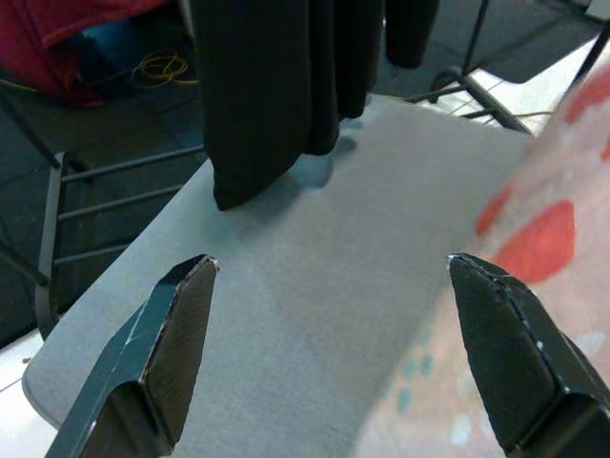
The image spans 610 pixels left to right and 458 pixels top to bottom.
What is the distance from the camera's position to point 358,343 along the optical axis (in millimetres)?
348

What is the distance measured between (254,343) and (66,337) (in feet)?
0.638

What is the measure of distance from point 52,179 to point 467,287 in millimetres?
1040

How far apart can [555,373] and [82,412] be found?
3.21 inches

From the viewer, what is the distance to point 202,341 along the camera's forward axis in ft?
0.323

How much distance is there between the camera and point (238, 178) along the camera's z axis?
42.3cm

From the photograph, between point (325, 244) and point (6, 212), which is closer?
point (325, 244)

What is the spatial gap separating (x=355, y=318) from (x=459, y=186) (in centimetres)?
20.3

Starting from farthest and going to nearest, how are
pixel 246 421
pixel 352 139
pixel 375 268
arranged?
pixel 352 139
pixel 375 268
pixel 246 421

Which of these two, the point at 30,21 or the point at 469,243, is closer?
the point at 469,243

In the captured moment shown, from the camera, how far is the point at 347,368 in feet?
1.097

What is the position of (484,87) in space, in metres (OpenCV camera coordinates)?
(0.554, -0.447, 1.215)

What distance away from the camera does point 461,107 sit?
1.151 m

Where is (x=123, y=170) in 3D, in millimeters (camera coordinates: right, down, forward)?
(-458, -145, 951)

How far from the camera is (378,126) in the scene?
0.518 m

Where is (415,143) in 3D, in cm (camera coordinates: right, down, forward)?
(13.5, -10.9, 49.4)

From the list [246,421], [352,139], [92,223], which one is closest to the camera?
[246,421]

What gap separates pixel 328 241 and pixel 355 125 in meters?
0.189

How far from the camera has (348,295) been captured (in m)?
0.377

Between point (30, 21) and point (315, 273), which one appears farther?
point (30, 21)

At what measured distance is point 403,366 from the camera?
0.333m

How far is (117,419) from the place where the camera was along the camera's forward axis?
6.5 centimetres

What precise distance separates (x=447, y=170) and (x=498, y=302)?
405 millimetres
